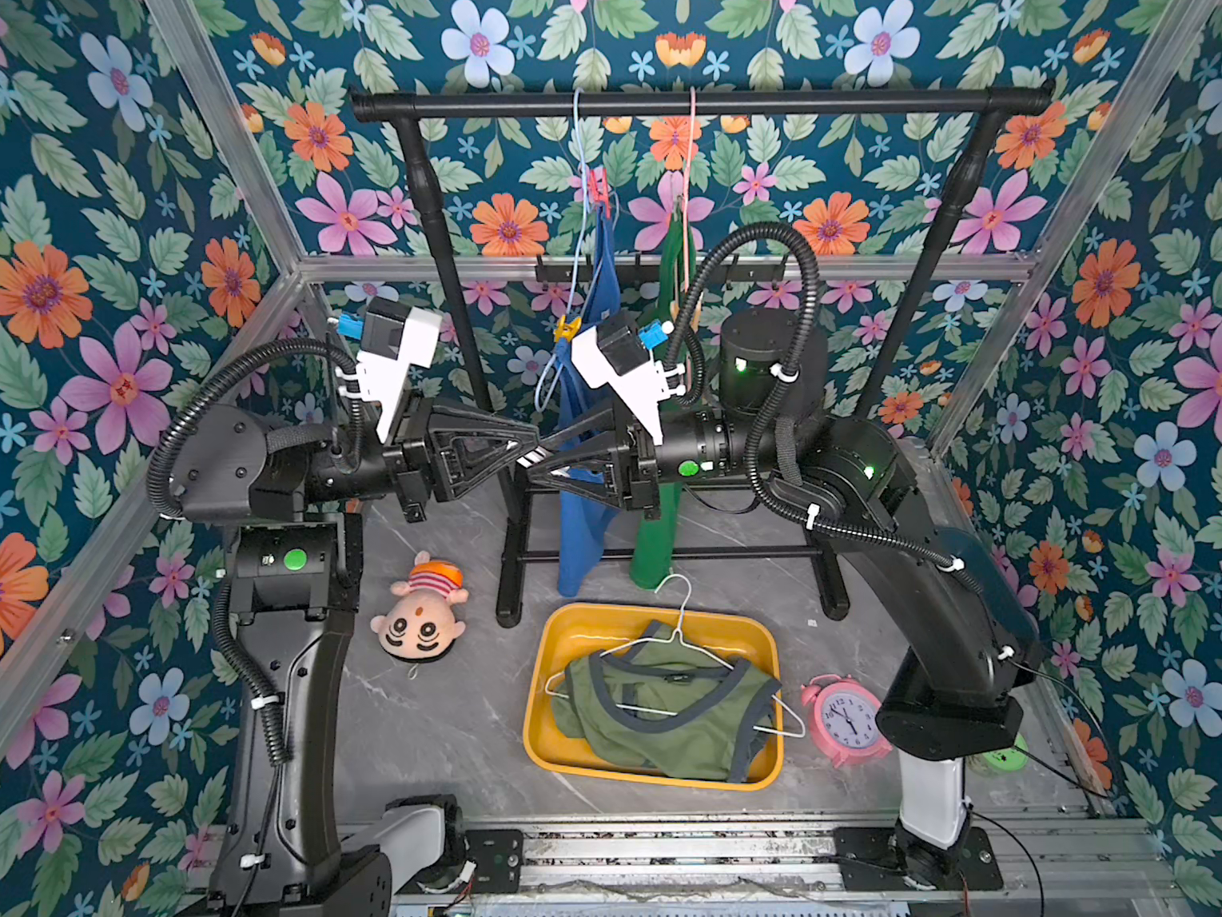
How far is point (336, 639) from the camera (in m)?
0.424
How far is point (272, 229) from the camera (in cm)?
88.4
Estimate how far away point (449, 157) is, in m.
0.831
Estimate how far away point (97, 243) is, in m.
0.626
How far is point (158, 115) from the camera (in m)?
0.701
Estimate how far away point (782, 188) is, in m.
0.869
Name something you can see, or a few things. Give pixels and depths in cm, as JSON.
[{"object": "pink clothespin on blue top", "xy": [599, 178], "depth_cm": 85.4}]
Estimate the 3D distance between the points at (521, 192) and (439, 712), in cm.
78.5
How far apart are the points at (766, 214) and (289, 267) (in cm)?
75.6
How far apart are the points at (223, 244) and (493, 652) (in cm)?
70.4
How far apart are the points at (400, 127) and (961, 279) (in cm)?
88.9
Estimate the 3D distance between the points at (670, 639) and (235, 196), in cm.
89.4
